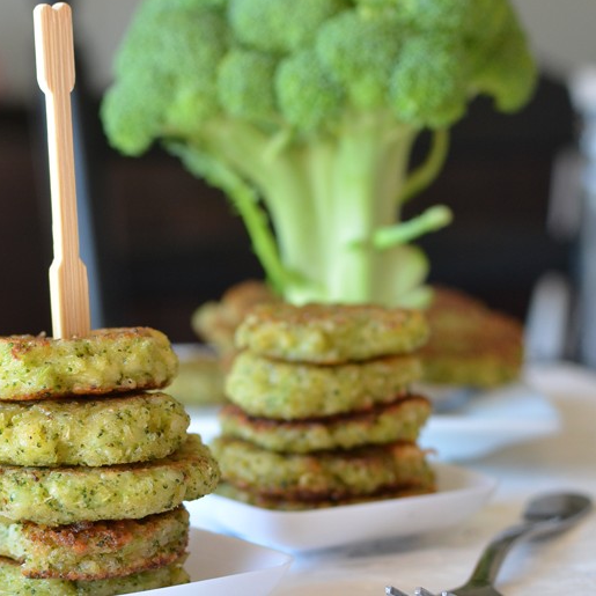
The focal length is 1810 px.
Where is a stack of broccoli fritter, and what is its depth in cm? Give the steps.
Pixel: (67, 465)
Opposite edges: (42, 593), (97, 331)
Apparent size = √((97 - 42)² + (593 - 331)²) = 268 px
Real size ≈ 5.2 cm
Distance = focal length · real size / apparent size = 1810 · 5.2 / 268 = 35.1 cm
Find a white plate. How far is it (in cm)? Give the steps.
Pixel: (351, 517)
Opposite edges: (193, 524), (485, 501)
Apparent size = √((485 - 193)² + (524 - 501)²) = 293 px
Real size ≈ 6.5 cm
Distance = focal length · real size / apparent size = 1810 · 6.5 / 293 = 40.2 cm
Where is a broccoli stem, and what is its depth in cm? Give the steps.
Pixel: (319, 204)
Opposite edges: (178, 141), (419, 264)
Apparent size = √((419 - 178)² + (264 - 141)²) = 271 px
Real size ≈ 8.2 cm
Distance = focal length · real size / apparent size = 1810 · 8.2 / 271 = 54.8 cm
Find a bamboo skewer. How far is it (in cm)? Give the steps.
Pixel: (61, 169)
Opposite edges: (52, 7), (71, 336)
Apparent size = √((71 - 52)² + (336 - 7)²) = 330 px
Real size ≈ 6.6 cm
Distance = focal length · real size / apparent size = 1810 · 6.6 / 330 = 36.2 cm
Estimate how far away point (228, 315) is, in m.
0.56
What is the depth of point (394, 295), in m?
0.56
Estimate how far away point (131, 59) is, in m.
0.54
